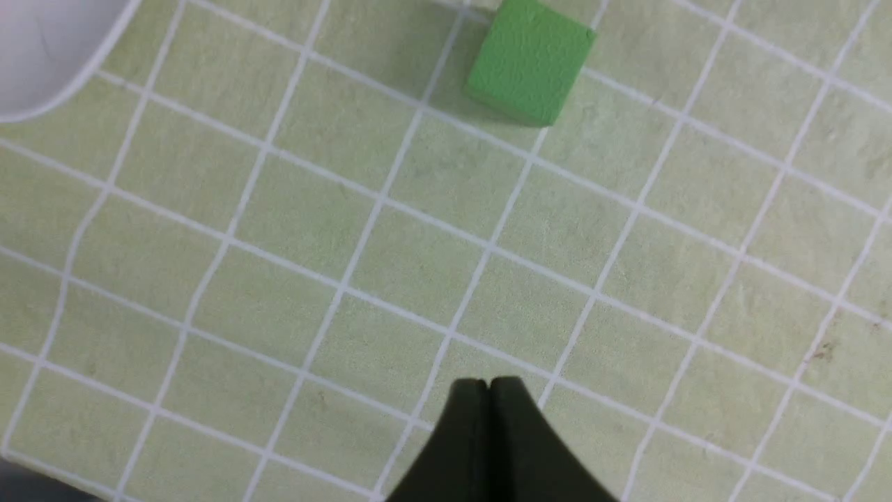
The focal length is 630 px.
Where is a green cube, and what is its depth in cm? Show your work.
Position in the image: (537, 44)
Edge pixels: (485, 40), (574, 83)
Size in pixels = √((574 − 485)² + (83 − 40)²) = 99 px
True size ≈ 3.4 cm
Depth = focal length × true size / size in pixels = 630 × 3.4 / 99 = 21.6 cm
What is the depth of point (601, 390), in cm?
27.4
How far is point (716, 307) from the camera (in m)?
0.271
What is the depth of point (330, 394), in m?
0.268
